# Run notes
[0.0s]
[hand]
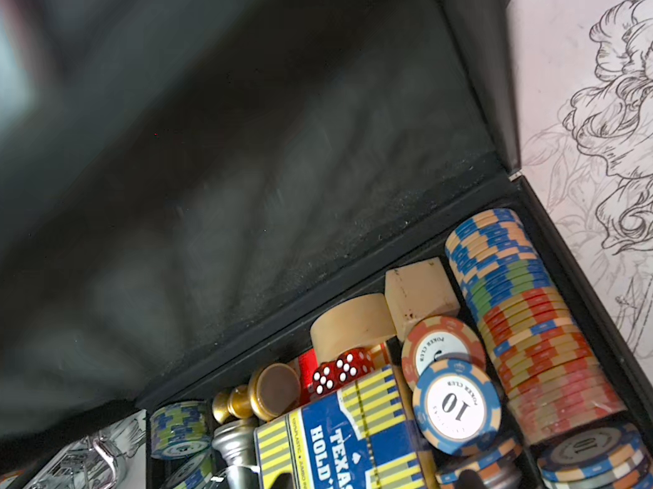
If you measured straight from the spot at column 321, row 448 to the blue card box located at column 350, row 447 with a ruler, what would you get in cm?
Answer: 1.7
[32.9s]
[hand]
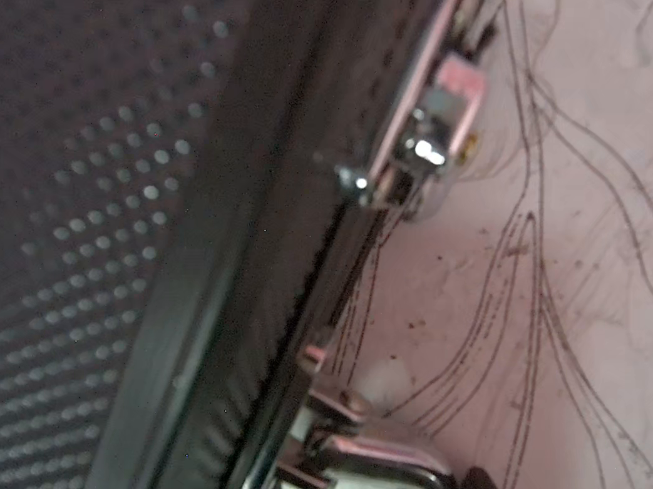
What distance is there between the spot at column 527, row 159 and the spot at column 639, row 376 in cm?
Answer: 4.7
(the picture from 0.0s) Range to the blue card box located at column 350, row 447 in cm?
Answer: 19.9
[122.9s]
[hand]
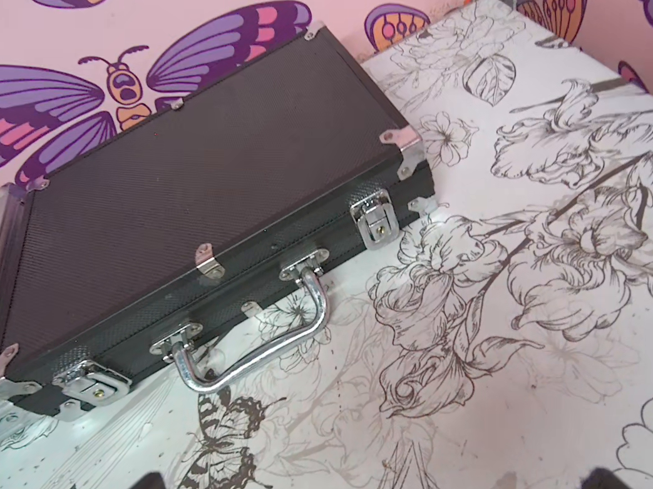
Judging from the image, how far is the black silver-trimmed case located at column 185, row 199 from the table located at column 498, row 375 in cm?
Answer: 22.9
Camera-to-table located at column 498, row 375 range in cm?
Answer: 21.6
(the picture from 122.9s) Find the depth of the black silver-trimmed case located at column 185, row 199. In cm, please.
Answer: 30.7
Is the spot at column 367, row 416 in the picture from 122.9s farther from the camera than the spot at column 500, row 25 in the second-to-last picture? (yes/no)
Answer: yes
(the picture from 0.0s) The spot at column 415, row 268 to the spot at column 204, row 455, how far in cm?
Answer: 18.0
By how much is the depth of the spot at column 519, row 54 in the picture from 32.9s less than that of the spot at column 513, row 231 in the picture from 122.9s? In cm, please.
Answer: 18.1
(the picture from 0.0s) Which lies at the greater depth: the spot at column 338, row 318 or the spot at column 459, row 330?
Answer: spot at column 338, row 318
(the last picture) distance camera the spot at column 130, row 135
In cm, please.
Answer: 39.5
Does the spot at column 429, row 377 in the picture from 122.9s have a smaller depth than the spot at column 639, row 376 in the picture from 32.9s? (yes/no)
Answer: no
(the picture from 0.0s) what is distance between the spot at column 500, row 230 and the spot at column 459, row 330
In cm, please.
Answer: 4.8
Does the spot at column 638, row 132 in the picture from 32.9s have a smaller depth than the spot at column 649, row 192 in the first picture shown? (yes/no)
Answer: yes
